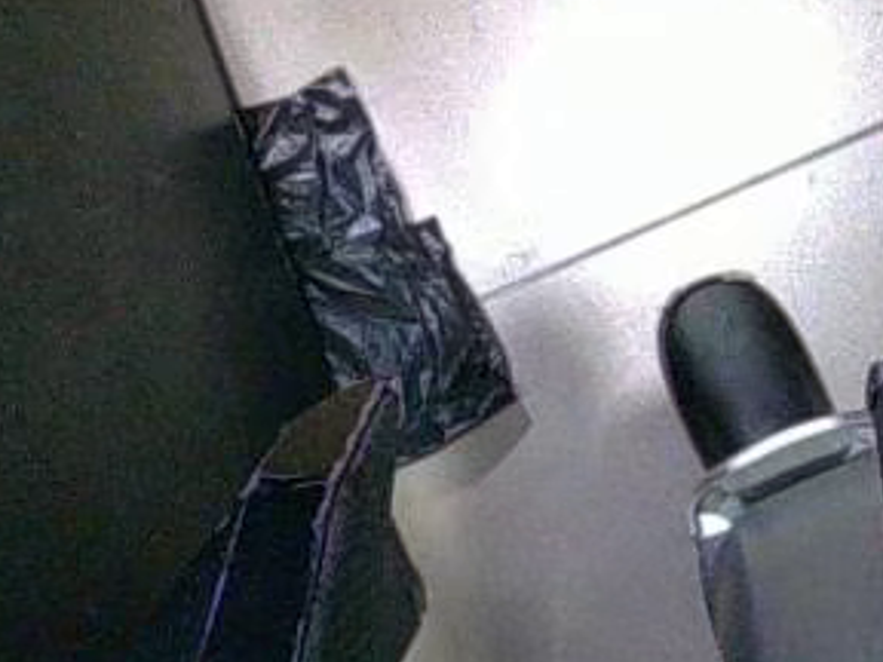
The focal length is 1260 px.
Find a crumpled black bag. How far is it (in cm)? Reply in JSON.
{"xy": [381, 262], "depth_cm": 66.2}
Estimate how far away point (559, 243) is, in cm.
66.6
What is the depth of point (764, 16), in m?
0.65
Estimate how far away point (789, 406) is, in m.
0.62
